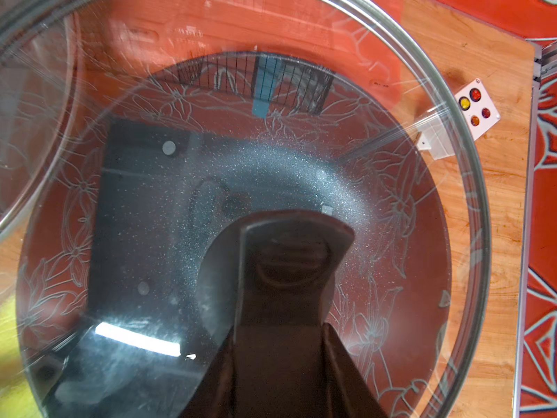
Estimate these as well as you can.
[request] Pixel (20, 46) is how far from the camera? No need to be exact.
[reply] About 0.12 meters.
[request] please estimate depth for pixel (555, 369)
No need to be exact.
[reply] About 0.34 meters from the camera.
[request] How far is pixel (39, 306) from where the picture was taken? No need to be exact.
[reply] The camera is 0.13 meters from pixel (39, 306).
